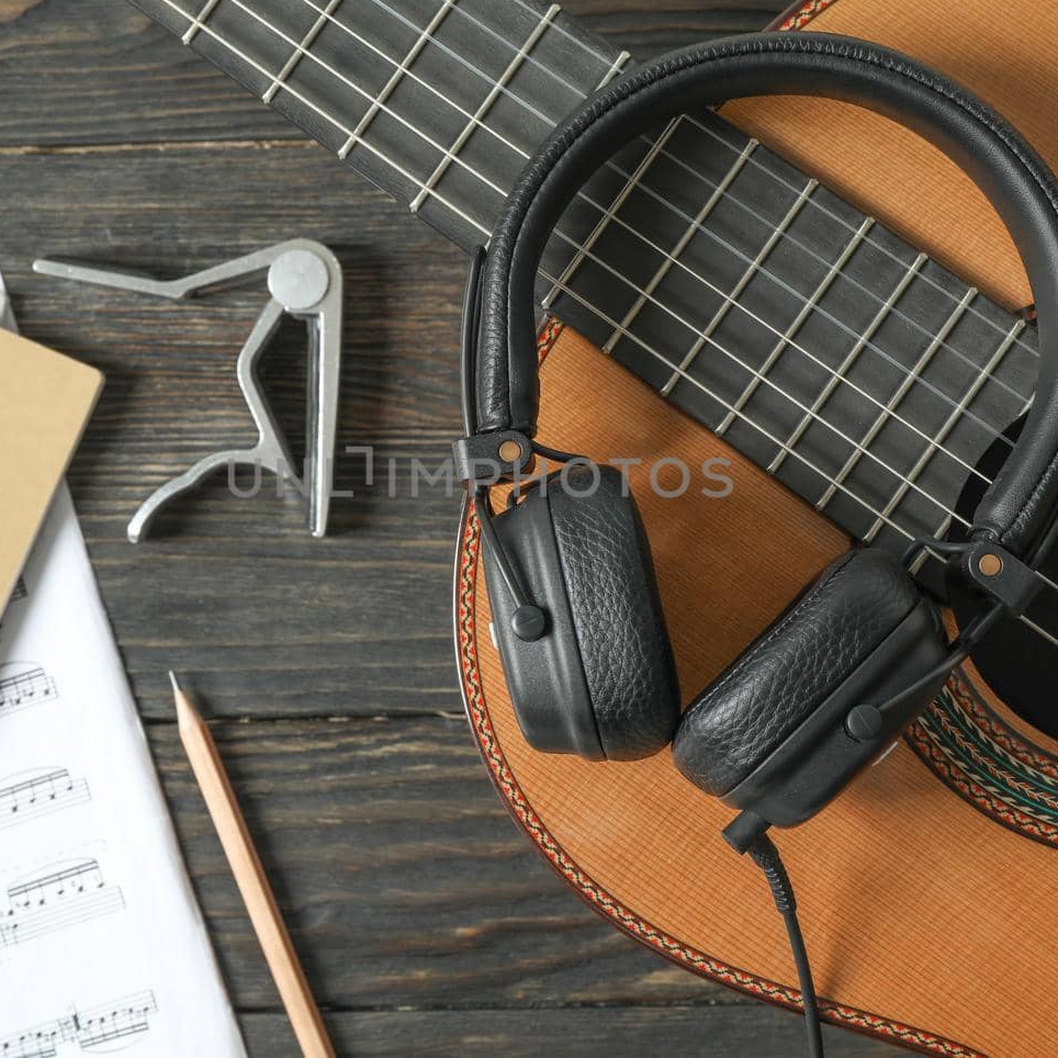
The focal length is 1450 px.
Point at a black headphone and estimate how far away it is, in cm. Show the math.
Pixel: (863, 595)
Edge pixels: (674, 756), (877, 47)
Span in the image = sqrt((877 - 674)^2 + (756 - 47)^2) = 737 px
Actual span: about 15.2 cm
Depth = focal length * actual span / span in the image = 1450 * 15.2 / 737 = 29.9 cm
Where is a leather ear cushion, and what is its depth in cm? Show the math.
Pixel: (614, 609)
Edge pixels: (582, 465), (645, 753)
Span in the image = sqrt((645 - 582)^2 + (753 - 465)^2) = 295 px
Actual span: about 6.1 cm
Depth = focal length * actual span / span in the image = 1450 * 6.1 / 295 = 30.0 cm
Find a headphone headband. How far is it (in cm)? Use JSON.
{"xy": [854, 86], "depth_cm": 31.1}
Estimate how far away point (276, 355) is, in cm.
41.9
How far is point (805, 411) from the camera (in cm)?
34.1
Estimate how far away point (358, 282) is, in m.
0.418
